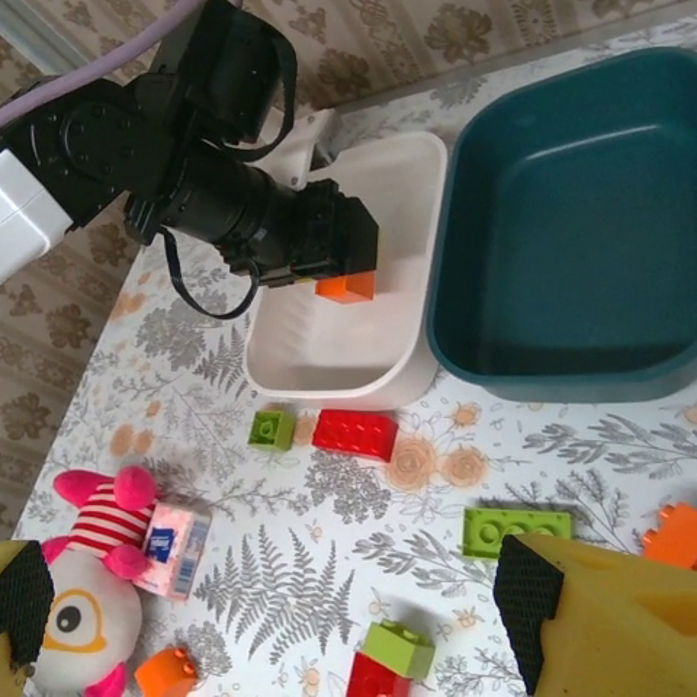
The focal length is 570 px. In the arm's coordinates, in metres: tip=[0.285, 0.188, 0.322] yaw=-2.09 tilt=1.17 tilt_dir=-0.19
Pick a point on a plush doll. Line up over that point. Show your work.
Plush doll: pixel (89, 596)
Spot straight below the gripper: (628, 684)
Gap right in the image ~ -0.372 m
Gap up in the image ~ 0.085 m
Image right, in the arm's axes = (cos(yaw), sin(yaw)) = (cos(-2.09), sin(-2.09)) = (-0.496, -0.868)
Image up, in the arm's axes = (-sin(yaw), cos(yaw)) = (0.868, -0.496)
Move = gap right * image right + gap up * image up = -0.372 * (-0.496, -0.868) + 0.085 * (0.868, -0.496) = (0.258, 0.281) m
Target = tip + move = (0.285, 0.188) + (0.258, 0.281) = (0.543, 0.469) m
Length of the move = sqrt(0.258**2 + 0.281**2) = 0.381 m
Lined up before the move (within 0.02 m)? 0.381 >= 0.02, so no
